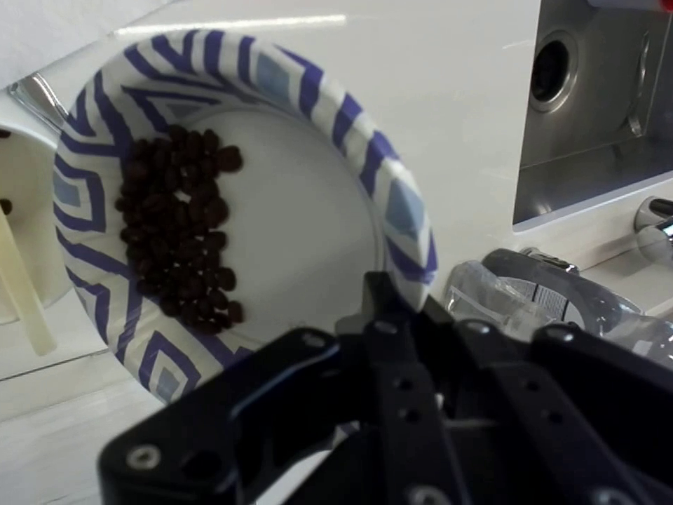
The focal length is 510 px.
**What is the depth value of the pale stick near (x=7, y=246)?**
228 millimeters

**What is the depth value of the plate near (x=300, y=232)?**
189 millimeters

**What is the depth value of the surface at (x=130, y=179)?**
189 millimeters

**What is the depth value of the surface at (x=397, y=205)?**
136 millimeters

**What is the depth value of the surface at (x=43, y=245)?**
252 millimeters

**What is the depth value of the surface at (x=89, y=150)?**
175 millimeters

